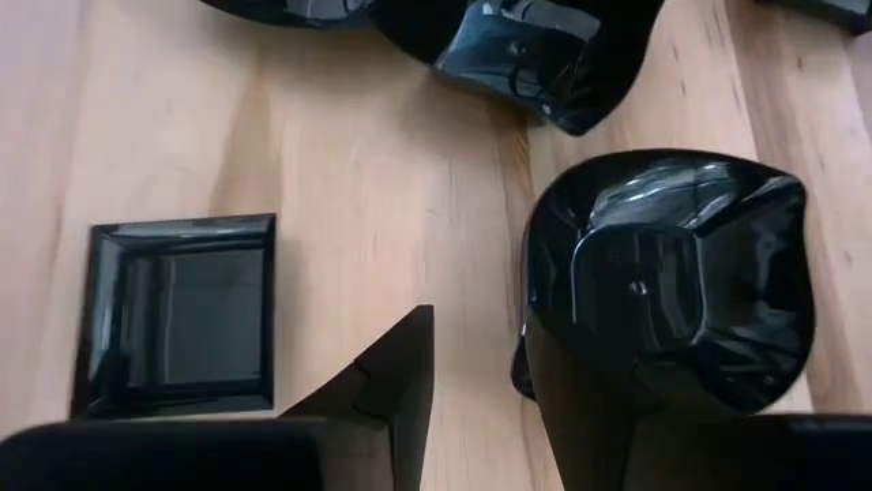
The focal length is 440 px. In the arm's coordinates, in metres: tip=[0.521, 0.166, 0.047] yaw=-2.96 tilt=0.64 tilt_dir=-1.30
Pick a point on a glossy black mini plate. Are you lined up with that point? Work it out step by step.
Glossy black mini plate: at (173, 360)
Spot straight below the gripper: (483, 335)
Error right in the image ~ -0.101 m
Error up in the image ~ -0.009 m
Image right, in the arm's axes = (cos(yaw), sin(yaw)) = (cos(-2.96), sin(-2.96)) = (-0.984, -0.181)
Image up, in the arm's axes = (-sin(yaw), cos(yaw)) = (0.181, -0.984)
Move = error right * image right + error up * image up = -0.101 * (-0.984, -0.181) + (-0.009) * (0.181, -0.984) = (0.098, 0.027) m
New position = tip + move = (0.521, 0.166) + (0.098, 0.027) = (0.619, 0.193) m
Length of the move = sqrt(0.098**2 + 0.027**2) = 0.102 m
Lined up (within 0.02 m)? 0.102 >= 0.02, so no
